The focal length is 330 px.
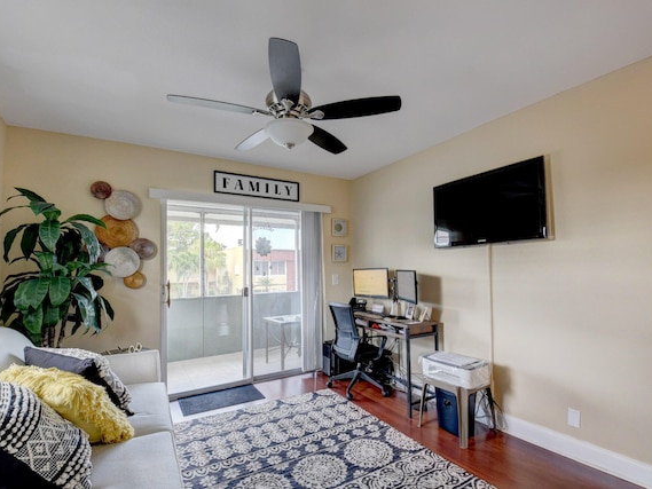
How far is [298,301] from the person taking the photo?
4.27m

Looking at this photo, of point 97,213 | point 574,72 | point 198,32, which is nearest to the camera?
point 198,32

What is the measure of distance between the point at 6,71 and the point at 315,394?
11.6 feet

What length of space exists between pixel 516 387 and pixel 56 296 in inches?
135

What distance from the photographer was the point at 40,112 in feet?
8.50

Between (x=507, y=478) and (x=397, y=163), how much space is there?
9.99 ft

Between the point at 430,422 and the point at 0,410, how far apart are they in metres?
2.82

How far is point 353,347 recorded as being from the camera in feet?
11.2

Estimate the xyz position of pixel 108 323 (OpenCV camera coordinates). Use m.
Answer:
(-2.04, 0.74, 3.08)

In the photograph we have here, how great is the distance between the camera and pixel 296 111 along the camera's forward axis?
6.37 feet

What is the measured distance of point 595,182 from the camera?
7.30ft

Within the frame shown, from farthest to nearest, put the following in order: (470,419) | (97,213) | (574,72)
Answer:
(97,213) > (470,419) > (574,72)

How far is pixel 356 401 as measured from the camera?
10.7 feet

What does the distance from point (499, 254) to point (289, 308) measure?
2509mm

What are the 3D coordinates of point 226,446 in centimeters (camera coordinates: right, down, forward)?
(-74, 150, 246)

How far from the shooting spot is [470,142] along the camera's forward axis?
304 cm

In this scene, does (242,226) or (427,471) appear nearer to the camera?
(427,471)

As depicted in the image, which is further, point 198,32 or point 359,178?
point 359,178

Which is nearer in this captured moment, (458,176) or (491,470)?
(491,470)

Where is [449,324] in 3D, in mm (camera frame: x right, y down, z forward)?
(1197, 776, 3194)

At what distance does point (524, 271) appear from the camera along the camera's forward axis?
2600mm

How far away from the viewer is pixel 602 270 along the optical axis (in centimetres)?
218

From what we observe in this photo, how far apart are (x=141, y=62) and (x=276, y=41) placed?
3.52 ft
